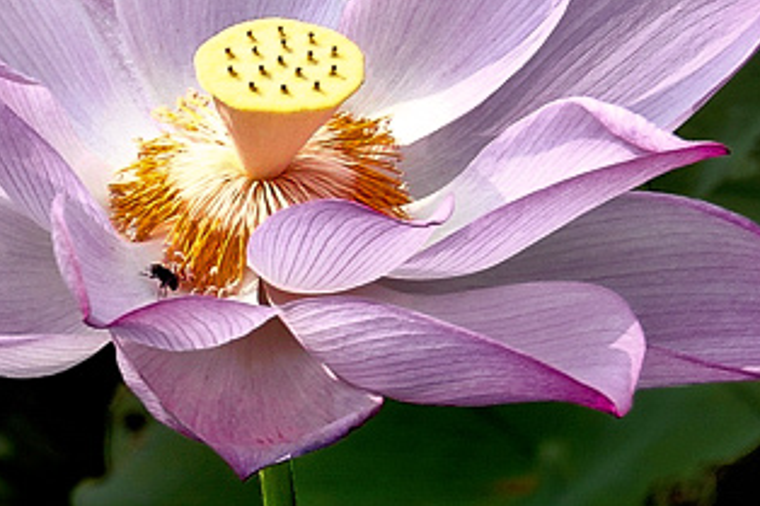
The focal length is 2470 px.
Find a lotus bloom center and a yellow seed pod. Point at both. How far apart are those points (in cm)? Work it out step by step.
Lotus bloom center: at (255, 148), depth ≈ 49.8 cm
Yellow seed pod: at (277, 85), depth ≈ 48.7 cm
Gap in the image plane ≈ 1.3 cm
Depth gap = 49.8 - 48.7 = 1.1 cm
Straight-line distance = √(gap in the image plane² + depth gap²) = √(1.3² + 1.1²) = 1.7 cm
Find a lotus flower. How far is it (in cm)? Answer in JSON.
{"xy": [311, 136], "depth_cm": 50.8}
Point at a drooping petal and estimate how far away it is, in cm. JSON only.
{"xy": [700, 289], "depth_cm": 46.7}
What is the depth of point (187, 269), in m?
0.48
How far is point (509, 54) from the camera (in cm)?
50.3
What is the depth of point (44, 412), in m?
0.58
